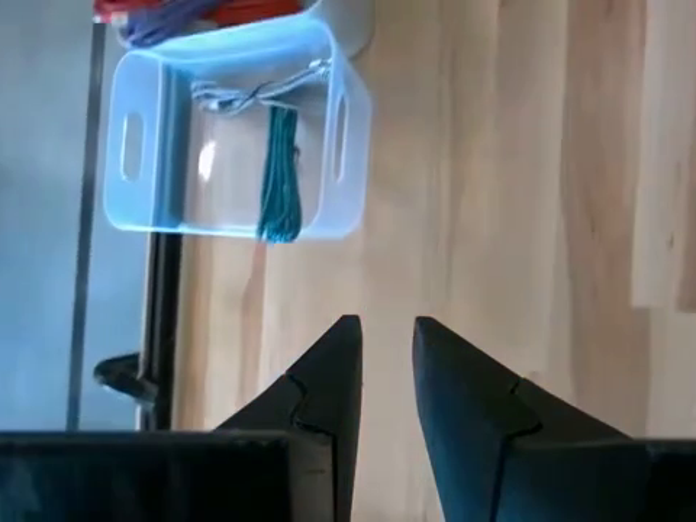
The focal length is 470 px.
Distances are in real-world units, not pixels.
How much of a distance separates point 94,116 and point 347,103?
5.955 feet

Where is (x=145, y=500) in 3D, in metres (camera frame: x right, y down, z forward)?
(-0.015, 0.018, 0.035)

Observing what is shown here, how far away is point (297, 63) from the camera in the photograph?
13.57 inches

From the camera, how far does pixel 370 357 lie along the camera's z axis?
1.162 feet

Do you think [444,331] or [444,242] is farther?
[444,242]

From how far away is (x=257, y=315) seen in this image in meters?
0.400

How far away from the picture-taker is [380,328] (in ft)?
1.155

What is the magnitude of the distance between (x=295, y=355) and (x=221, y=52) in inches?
9.49

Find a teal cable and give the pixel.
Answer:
(279, 189)

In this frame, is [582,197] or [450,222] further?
[450,222]

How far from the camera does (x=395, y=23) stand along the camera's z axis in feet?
1.176

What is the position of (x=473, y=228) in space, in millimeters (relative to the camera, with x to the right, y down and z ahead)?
(87, -23, 326)

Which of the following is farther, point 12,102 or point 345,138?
point 12,102

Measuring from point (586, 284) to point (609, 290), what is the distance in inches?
0.53

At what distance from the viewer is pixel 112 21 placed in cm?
35.4

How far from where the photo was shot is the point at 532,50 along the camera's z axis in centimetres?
31.5

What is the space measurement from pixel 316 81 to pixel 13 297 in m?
2.131

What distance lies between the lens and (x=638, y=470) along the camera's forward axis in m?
0.036
